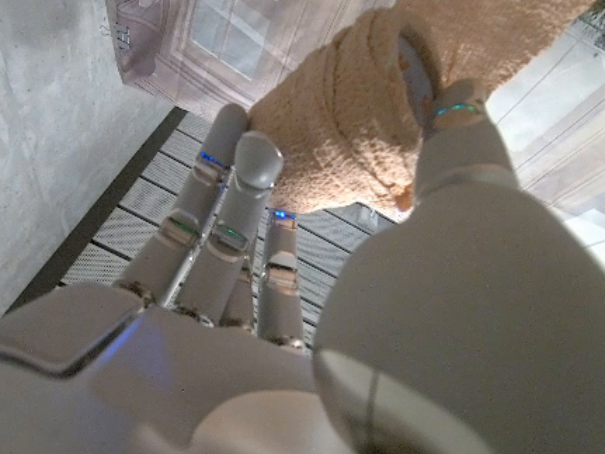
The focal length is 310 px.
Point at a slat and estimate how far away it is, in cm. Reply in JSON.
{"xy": [127, 231], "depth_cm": 134.5}
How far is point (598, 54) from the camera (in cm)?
46.5
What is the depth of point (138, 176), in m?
1.489
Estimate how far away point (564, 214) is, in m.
0.641
